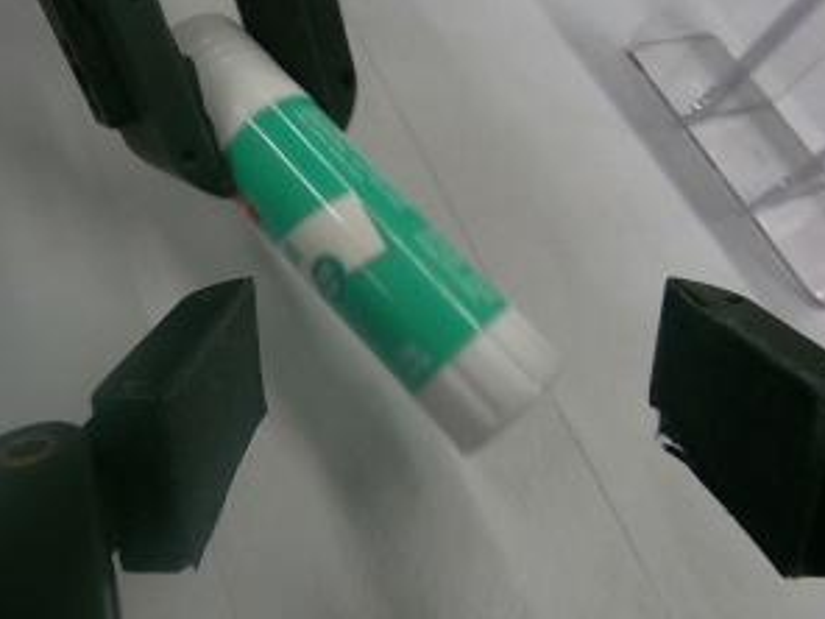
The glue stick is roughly 2 cm across.
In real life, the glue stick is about 9 cm long.
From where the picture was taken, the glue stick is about 10 cm away.
